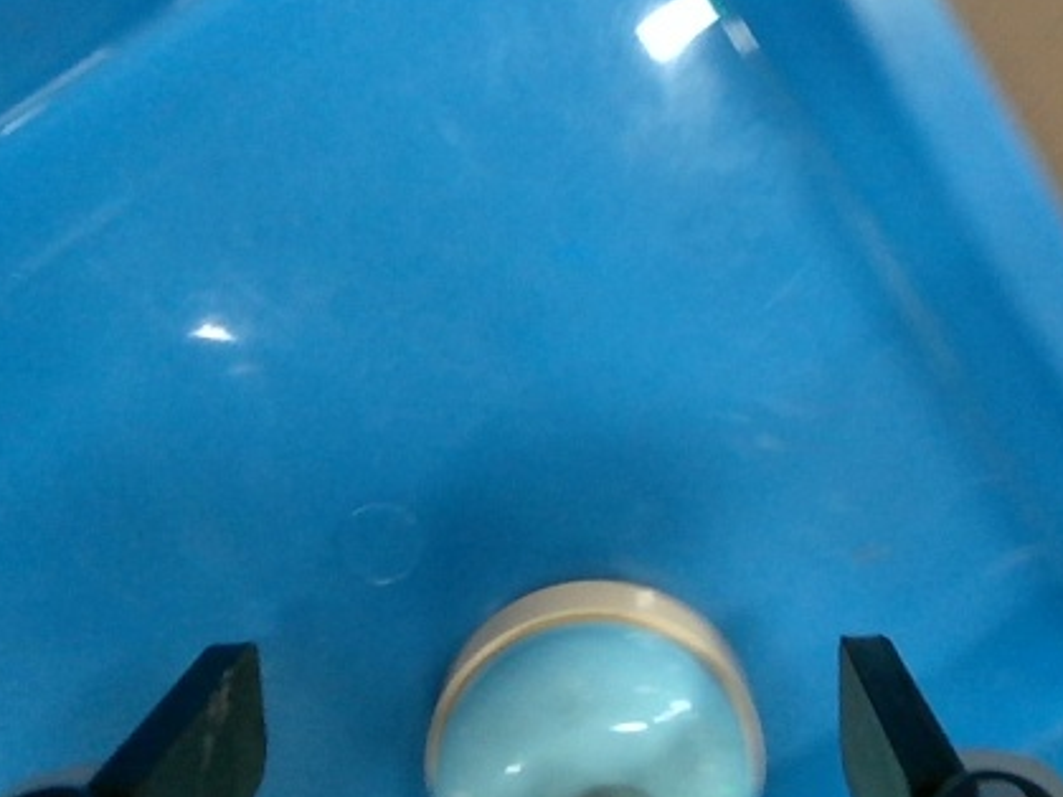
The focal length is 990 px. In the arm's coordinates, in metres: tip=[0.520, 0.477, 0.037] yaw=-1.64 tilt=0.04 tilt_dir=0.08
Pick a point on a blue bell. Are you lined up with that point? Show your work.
Blue bell: at (597, 767)
Going straight down, the gripper lands at: (558, 598)
Offset right in the image: about 0.008 m
Offset up in the image: about -0.022 m
Image right, in the arm's axes = (cos(yaw), sin(yaw)) = (cos(-1.64), sin(-1.64)) = (-0.069, -0.998)
Image up, in the arm's axes = (-sin(yaw), cos(yaw)) = (0.998, -0.069)
Move = offset right * image right + offset up * image up = 0.008 * (-0.069, -0.998) + (-0.022) * (0.998, -0.069) = (-0.023, -0.006) m
Goal = tip + move = (0.520, 0.477) + (-0.023, -0.006) = (0.497, 0.471) m
Distance to move = sqrt((-0.023)^2 + (-0.006)^2) = 0.024 m
Lined up (within 0.02 m)? 0.024 >= 0.02, so no
